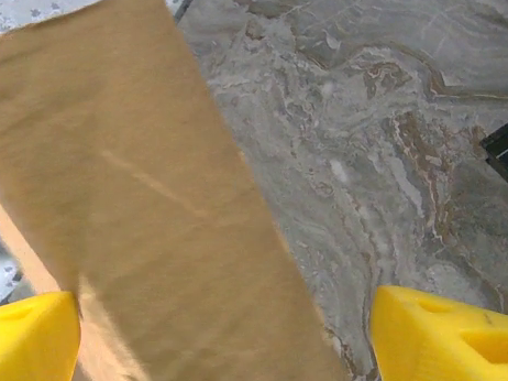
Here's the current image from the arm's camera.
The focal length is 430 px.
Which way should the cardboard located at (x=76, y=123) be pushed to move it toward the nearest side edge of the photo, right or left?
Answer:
Left
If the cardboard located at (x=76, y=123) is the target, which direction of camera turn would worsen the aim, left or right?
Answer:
Right
